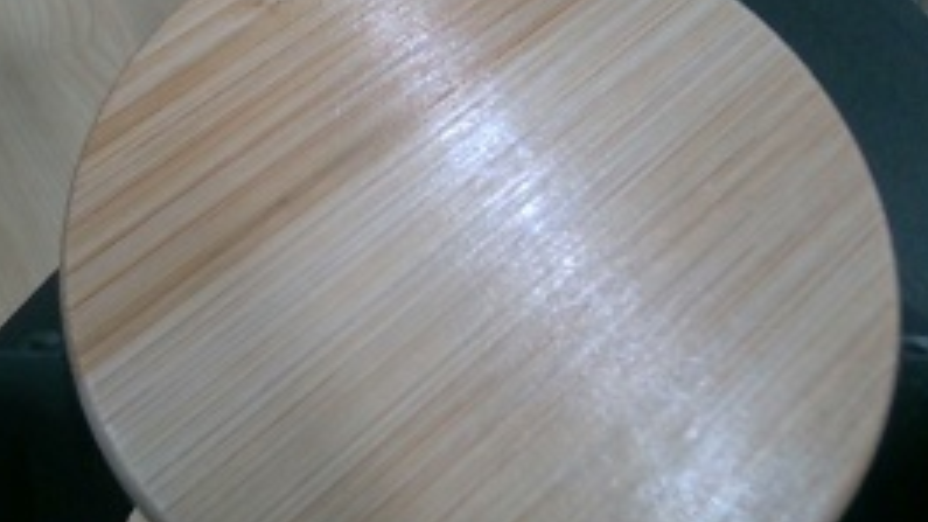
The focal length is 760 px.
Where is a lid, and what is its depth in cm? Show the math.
Location: (474, 261)
Opposite edges: (64, 266), (894, 266)
Size in the image = 894 - 64 = 830 px
True size ≈ 7.6 cm
Depth = focal length · true size / size in the image = 760 · 7.6 / 830 = 7.0 cm
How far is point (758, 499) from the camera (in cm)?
6.1
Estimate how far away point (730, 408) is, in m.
0.06
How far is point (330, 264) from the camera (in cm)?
6.8
